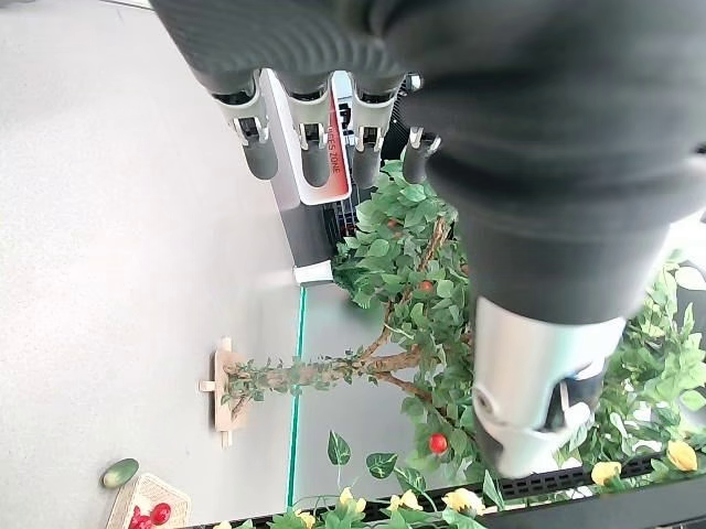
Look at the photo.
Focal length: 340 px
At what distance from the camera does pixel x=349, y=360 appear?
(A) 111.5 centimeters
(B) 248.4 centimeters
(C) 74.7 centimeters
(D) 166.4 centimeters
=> (A)
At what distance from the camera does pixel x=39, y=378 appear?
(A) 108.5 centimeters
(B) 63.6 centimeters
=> (B)
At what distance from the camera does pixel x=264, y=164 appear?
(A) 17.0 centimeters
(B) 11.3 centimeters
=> (A)
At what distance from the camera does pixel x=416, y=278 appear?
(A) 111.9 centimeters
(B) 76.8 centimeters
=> (A)
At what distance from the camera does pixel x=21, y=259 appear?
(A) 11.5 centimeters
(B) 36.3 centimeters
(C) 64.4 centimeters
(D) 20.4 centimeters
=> (C)
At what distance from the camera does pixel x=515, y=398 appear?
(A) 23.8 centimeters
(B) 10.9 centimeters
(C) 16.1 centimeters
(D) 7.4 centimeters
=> (D)
